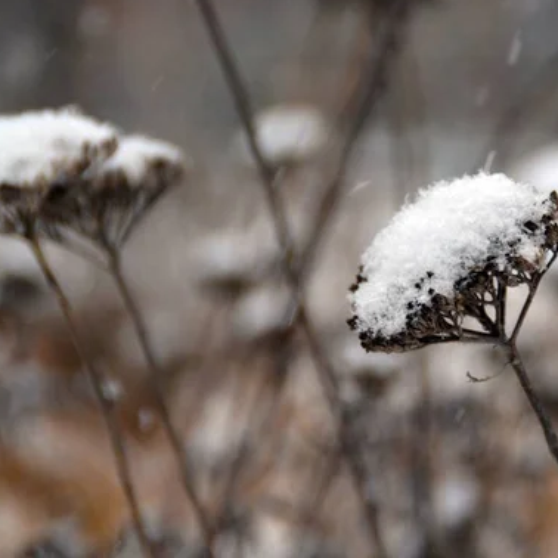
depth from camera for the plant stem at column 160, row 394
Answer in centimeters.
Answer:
The z-distance from the camera to the plant stem at column 160, row 394 is 36.6 cm.
